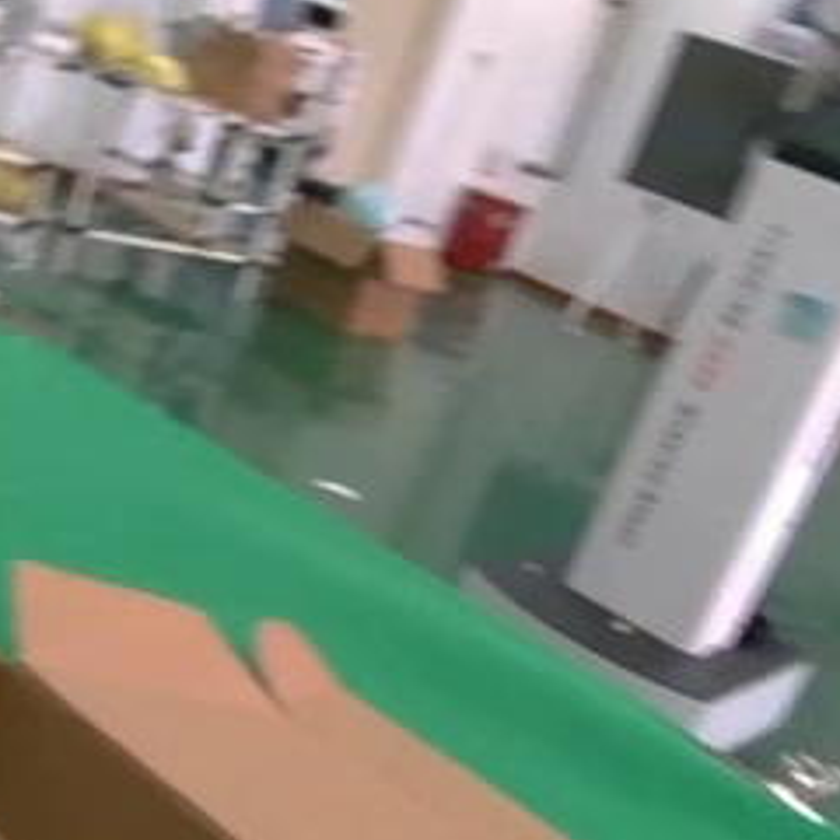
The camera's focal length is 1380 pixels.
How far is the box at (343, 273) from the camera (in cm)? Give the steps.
Actual size ≈ 60.1 cm
Endpoints: (288, 249), (420, 306)
Size in the image = √((420 − 288)² + (306 − 249)²) = 144 px
Distance = focal length × actual size / size in the image = 1380 × 60.1 / 144 = 576.0 cm
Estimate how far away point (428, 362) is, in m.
5.386
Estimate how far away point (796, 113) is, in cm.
229.8
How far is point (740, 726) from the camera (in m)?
2.481
